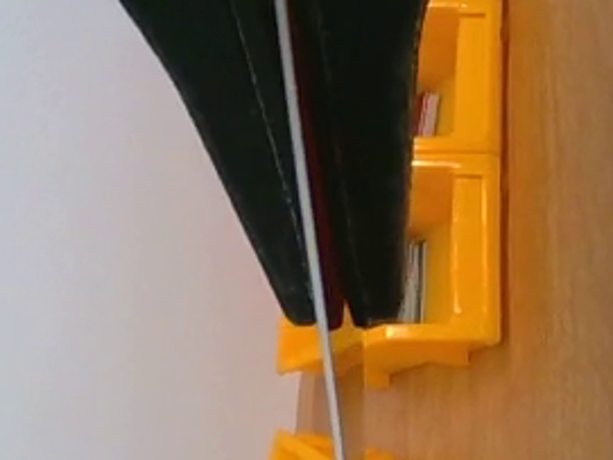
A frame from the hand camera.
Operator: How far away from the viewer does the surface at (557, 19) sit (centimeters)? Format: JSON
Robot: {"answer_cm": 57.2}
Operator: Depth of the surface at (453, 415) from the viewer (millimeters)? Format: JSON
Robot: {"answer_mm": 555}
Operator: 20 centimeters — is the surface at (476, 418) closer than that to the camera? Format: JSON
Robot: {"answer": false}
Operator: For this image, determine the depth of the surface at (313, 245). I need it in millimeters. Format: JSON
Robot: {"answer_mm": 90}
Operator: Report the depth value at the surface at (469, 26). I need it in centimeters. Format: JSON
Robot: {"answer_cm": 58.9}
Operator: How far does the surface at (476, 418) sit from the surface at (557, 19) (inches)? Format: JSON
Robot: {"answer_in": 10.3}
